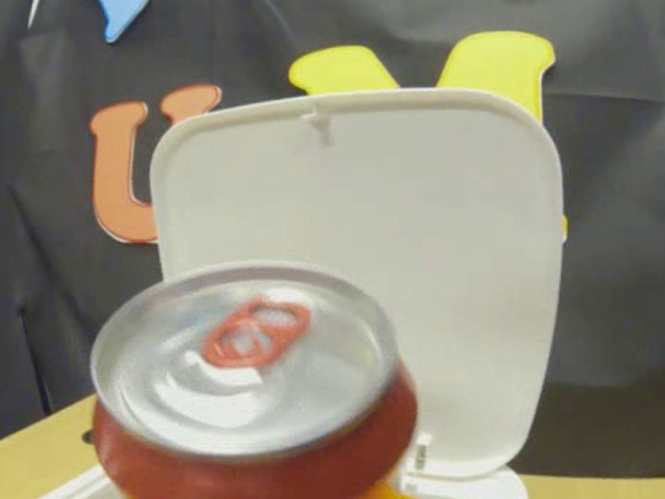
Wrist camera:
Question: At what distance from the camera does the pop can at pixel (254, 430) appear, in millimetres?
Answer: Close to 72 mm.

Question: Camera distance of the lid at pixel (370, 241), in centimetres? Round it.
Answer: Close to 19 cm.

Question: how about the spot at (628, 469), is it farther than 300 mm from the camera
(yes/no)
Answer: Yes

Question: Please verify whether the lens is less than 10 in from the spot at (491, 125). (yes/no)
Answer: Yes

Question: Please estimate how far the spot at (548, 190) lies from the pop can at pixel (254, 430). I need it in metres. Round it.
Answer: Best guess: 0.14 m.

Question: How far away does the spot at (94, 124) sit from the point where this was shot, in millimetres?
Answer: It's 816 mm away.

